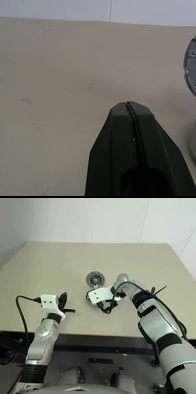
Input: Estimate how far from the lens point 141,156 is.
Output: Around 6.2 cm
Input: How far does the camera sit from point 193,143?
Output: Around 17.4 cm
Input: How far is point 193,143 from point 141,156?
Output: Around 13.5 cm
Input: Give the depth of point 28,149 relative to the camera.
Output: Around 17.1 cm
